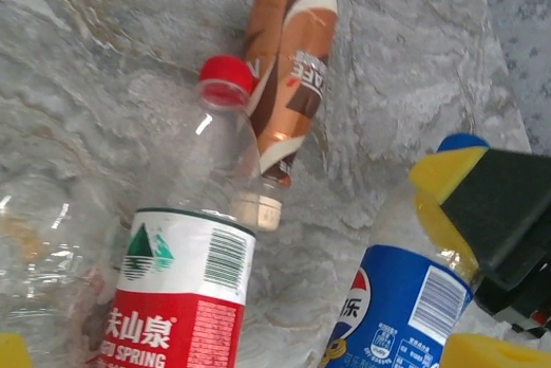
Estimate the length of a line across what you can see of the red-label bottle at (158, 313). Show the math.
Physical span: about 6.2 cm
Edge pixels: (112, 306), (240, 327)
Span in the image = sqrt((240 - 112)^2 + (327 - 306)^2) = 130 px
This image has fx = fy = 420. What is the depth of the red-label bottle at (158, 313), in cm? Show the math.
Depth = focal length * physical span / span in the image = 420 * 6.2 / 130 = 20.0 cm
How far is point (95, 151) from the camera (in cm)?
23.4
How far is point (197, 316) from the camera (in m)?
0.186
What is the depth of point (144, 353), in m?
0.179
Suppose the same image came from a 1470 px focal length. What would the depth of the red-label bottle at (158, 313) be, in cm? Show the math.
Depth = focal length * physical span / span in the image = 1470 * 6.2 / 130 = 70.1 cm
